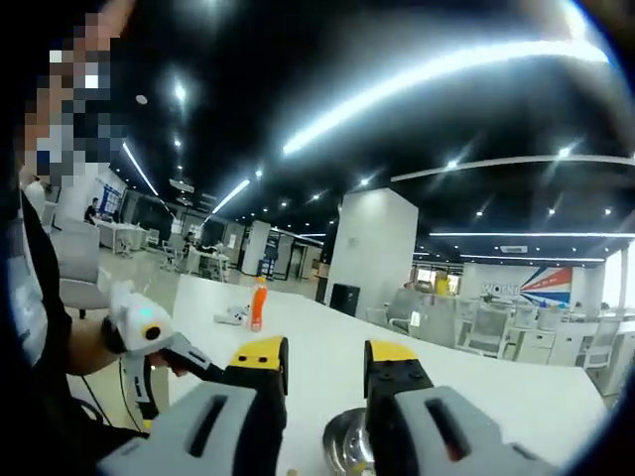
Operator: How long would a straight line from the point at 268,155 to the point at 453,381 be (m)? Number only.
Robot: 3.70
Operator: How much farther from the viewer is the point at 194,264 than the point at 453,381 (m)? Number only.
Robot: 4.31
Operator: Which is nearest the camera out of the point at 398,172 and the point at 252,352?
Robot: point at 252,352
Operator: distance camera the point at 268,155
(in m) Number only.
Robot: 3.29
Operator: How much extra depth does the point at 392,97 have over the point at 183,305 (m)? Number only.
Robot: 1.01
